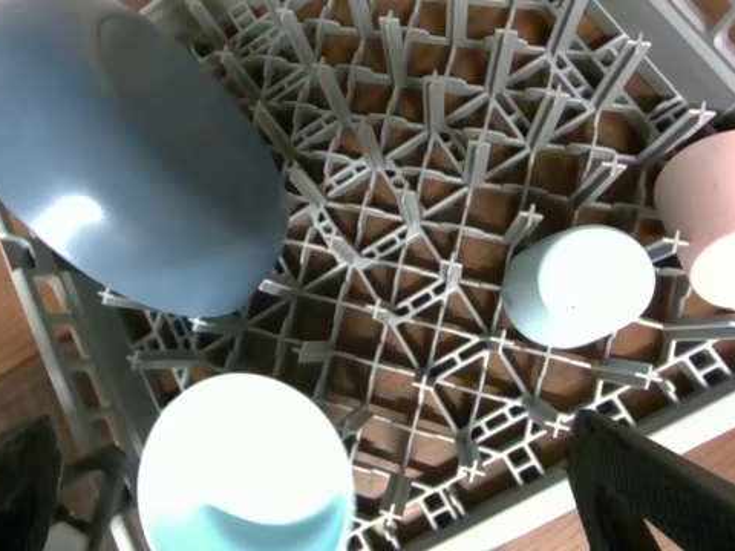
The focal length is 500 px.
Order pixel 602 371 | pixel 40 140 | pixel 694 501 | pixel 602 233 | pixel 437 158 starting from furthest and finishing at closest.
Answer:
pixel 437 158
pixel 602 371
pixel 602 233
pixel 40 140
pixel 694 501

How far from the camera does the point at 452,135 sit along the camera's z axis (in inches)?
15.18

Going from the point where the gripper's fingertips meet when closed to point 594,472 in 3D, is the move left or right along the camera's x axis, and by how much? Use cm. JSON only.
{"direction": "right", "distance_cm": 4.9}

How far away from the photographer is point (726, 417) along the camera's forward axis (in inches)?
12.89

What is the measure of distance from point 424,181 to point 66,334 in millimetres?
326

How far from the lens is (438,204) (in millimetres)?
380

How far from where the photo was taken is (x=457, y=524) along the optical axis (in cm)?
35.1

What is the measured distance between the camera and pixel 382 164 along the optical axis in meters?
0.386

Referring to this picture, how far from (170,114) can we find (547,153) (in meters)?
0.274

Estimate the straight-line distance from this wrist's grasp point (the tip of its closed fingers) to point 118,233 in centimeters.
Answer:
14.1

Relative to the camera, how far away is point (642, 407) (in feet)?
1.157

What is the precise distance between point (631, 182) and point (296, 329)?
0.868 feet

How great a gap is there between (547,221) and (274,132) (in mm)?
218

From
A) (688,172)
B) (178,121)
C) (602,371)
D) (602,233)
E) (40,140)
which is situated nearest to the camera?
(40,140)

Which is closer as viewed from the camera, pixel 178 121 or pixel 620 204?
pixel 178 121

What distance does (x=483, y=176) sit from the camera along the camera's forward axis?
0.362 m

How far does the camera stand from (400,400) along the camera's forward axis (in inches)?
15.02

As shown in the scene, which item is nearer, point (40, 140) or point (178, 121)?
point (40, 140)

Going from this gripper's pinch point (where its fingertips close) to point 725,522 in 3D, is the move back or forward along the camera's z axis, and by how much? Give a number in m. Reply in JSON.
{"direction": "back", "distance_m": 0.028}

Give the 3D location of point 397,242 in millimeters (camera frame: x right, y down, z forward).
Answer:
(21, -25, 381)

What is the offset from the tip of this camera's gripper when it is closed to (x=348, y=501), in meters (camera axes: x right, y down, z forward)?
(-0.001, 0.089, 0.177)

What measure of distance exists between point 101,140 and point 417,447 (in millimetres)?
299

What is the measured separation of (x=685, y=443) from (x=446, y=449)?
0.486 ft

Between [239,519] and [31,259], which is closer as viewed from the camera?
[239,519]

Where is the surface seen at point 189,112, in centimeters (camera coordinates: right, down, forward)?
(-8.3, -7.6, 22.4)

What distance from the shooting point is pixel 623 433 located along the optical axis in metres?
0.084

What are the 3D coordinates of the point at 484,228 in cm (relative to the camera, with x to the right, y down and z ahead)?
(8.6, -3.5, 38.0)
